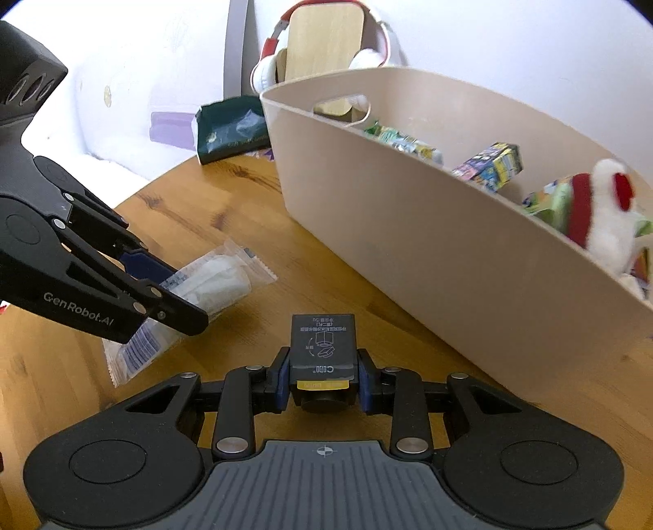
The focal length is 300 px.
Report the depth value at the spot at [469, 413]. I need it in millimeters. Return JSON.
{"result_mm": 65}

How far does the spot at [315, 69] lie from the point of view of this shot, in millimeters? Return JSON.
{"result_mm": 376}

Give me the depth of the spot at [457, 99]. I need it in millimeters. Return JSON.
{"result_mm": 251}

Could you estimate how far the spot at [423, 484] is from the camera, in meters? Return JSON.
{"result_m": 0.044}

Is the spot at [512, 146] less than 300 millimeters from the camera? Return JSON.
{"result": true}

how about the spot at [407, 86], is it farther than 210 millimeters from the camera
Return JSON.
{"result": true}

